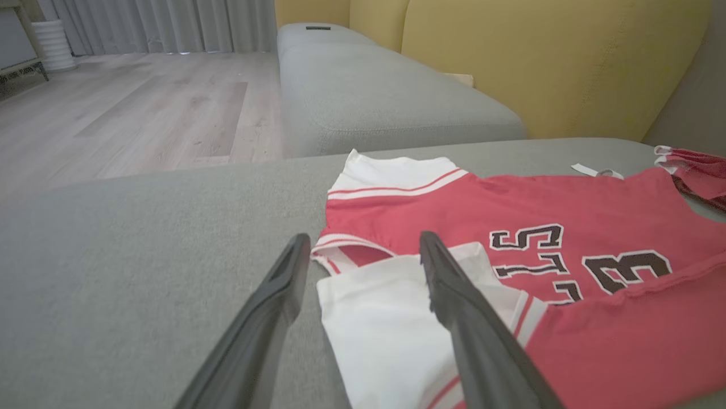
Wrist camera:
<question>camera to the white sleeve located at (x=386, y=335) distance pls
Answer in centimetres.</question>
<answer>I'd say 16 centimetres.</answer>
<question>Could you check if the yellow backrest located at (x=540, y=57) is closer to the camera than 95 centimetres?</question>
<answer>Yes.</answer>
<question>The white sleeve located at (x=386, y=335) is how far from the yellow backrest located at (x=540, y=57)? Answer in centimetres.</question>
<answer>Just about 83 centimetres.</answer>
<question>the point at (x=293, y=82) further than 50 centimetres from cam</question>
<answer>Yes.</answer>
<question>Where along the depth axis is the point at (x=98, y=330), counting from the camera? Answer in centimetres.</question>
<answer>Roughly 17 centimetres from the viewpoint.</answer>
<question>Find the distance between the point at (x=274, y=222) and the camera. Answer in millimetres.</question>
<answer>255 millimetres, roughly.</answer>
